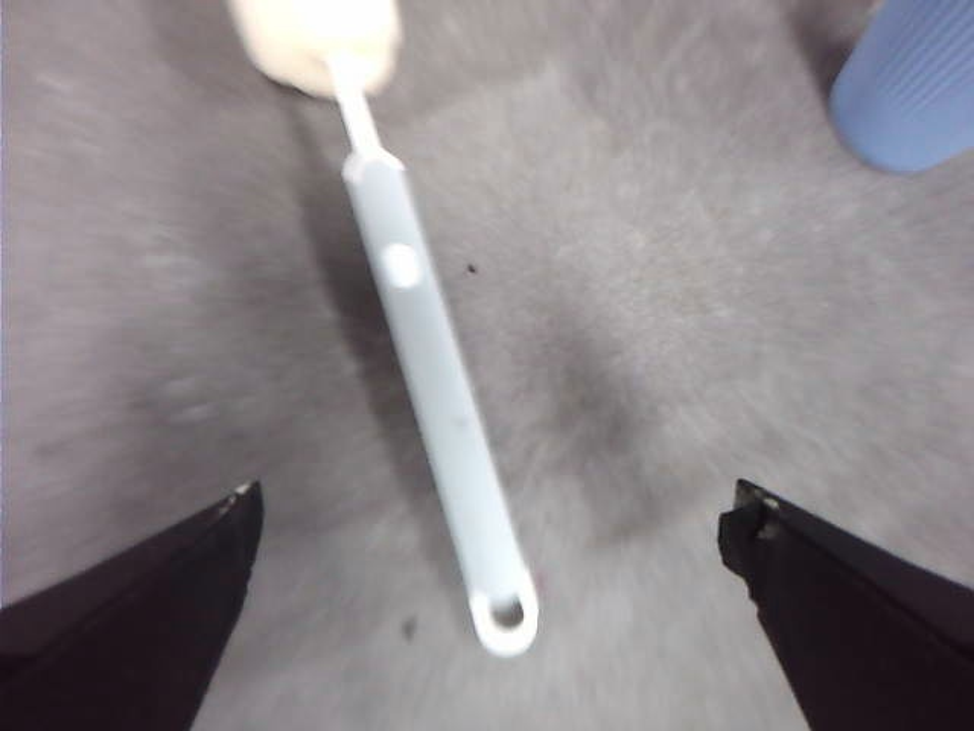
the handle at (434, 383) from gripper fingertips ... 8.6 cm
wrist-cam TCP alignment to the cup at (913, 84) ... 14.6 cm to the right, 7.9 cm up
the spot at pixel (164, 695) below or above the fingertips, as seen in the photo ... below
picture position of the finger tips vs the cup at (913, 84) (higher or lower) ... lower
